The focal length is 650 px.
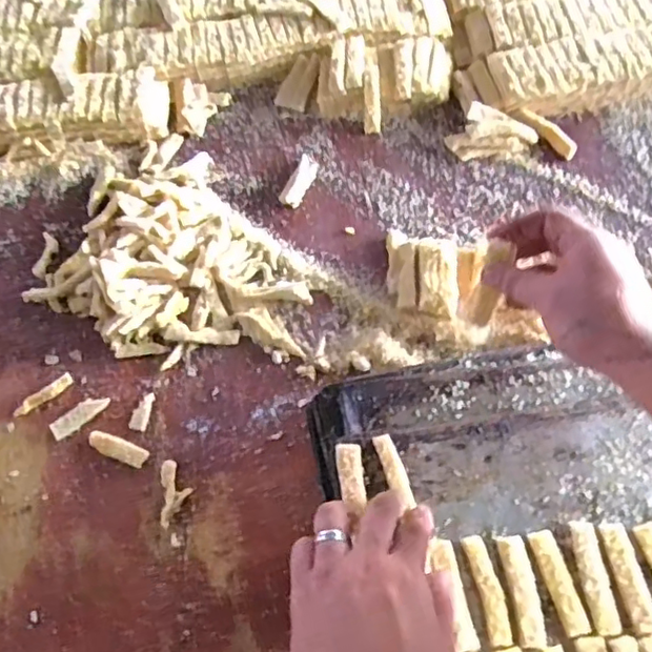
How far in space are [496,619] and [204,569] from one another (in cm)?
23.1

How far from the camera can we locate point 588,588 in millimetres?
472

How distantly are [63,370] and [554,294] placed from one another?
44.5cm

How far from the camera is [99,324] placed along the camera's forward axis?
0.629 meters

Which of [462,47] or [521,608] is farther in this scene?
[462,47]

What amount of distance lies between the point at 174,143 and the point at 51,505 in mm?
406

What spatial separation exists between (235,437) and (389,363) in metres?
0.154

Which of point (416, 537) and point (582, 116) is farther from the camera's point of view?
point (582, 116)

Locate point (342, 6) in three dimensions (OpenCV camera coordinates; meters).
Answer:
(0.019, -0.374, 0.761)

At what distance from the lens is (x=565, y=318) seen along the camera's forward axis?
0.428 m

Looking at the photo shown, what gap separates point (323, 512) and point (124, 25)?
0.641 meters

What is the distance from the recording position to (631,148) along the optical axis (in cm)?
69.6

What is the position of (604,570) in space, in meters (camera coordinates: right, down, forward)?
(0.204, 0.179, 0.477)

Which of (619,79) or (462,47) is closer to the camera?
(619,79)

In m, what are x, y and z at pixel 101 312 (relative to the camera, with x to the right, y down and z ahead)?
(-0.214, -0.013, 0.620)

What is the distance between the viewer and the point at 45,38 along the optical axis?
2.510ft

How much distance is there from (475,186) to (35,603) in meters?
0.564

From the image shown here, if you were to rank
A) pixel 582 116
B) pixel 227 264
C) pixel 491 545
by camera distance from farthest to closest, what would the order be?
pixel 582 116
pixel 227 264
pixel 491 545

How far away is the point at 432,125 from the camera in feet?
2.379

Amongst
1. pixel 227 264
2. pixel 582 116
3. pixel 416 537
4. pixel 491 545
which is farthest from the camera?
pixel 582 116

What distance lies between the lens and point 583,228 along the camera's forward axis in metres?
0.447

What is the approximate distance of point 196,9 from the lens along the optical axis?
0.776 m

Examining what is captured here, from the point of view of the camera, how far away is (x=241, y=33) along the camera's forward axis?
0.753 m
